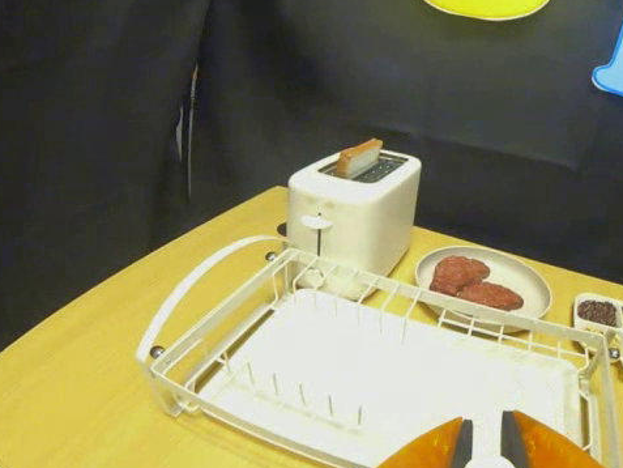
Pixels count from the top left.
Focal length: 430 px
Let me know how far beyond the white toaster at pixel column 353, row 209 pixel column 448, row 5 sits along the viewing direction.
=> By about 203 millimeters.
Depth reading at pixel column 401, row 259?
=> About 663 millimeters from the camera.
What's the z-distance of pixel column 171, row 69 from the camera?
=> 896 millimeters or so.
